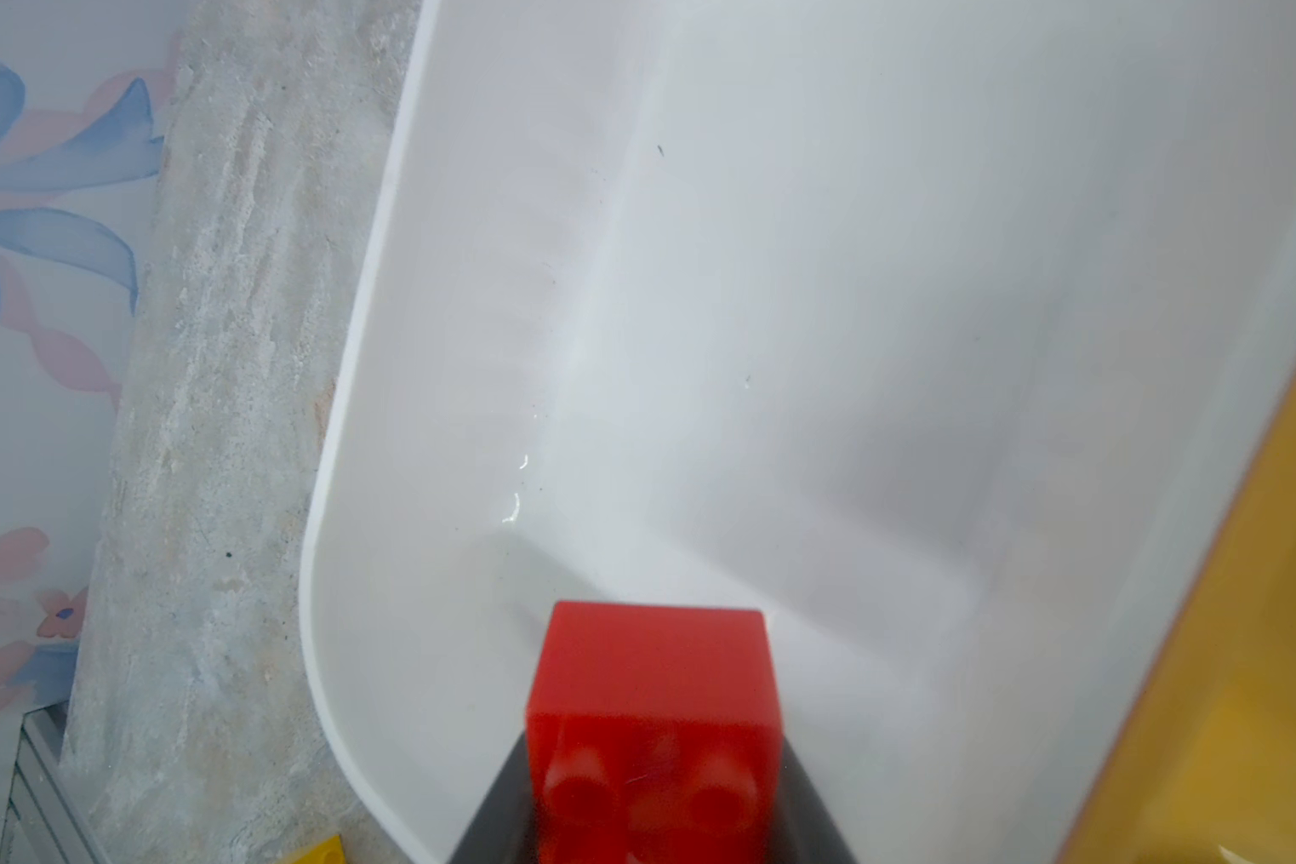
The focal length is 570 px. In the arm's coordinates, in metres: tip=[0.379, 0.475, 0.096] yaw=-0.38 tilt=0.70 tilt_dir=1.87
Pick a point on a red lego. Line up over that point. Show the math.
Red lego: at (653, 718)
Going straight down, the gripper lands at: (645, 759)
Error right in the image: about 0.015 m
Error up in the image: about 0.017 m
Image right, in the arm's axes = (cos(yaw), sin(yaw)) = (cos(-0.38), sin(-0.38)) = (0.929, -0.371)
Image up, in the arm's axes = (-sin(yaw), cos(yaw)) = (0.371, 0.929)
Move = error right * image right + error up * image up = 0.015 * (0.929, -0.371) + 0.017 * (0.371, 0.929) = (0.020, 0.010) m
Target = tip + move = (0.379, 0.475) + (0.020, 0.010) = (0.399, 0.485) m
Length of the move = sqrt(0.020^2 + 0.010^2) = 0.022 m
Lined up already (within 0.02 m)? 0.022 >= 0.02, so no
